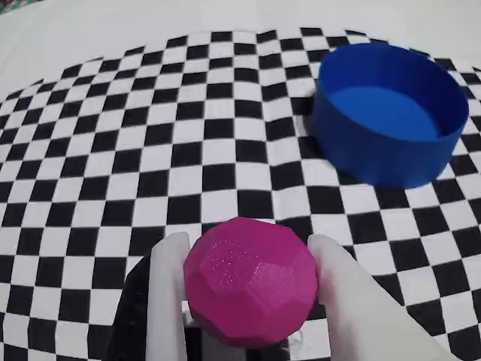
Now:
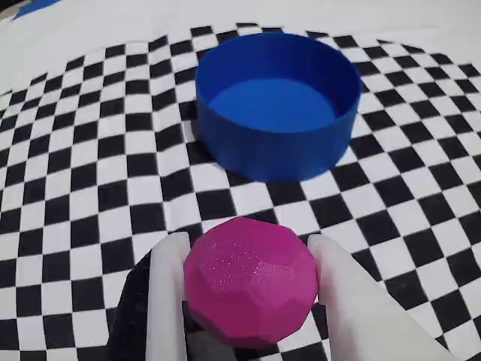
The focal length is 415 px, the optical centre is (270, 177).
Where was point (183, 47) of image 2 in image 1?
[294, 44]
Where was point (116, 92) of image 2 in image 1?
[224, 77]
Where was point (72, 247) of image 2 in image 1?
[167, 224]
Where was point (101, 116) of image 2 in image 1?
[208, 97]
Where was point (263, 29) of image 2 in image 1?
[372, 40]
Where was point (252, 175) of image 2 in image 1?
[361, 176]
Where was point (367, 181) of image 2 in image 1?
[463, 198]
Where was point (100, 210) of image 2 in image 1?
[204, 190]
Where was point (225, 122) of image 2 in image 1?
[348, 121]
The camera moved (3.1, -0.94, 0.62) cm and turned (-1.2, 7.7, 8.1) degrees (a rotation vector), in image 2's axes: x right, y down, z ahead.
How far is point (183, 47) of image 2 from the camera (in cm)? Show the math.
In image 1: (294, 44)
Lens distortion: too large to triangulate
Depth ≈ 32.7 cm
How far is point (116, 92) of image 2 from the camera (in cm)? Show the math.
In image 1: (224, 77)
Lens distortion: too large to triangulate
Depth ≈ 28.9 cm
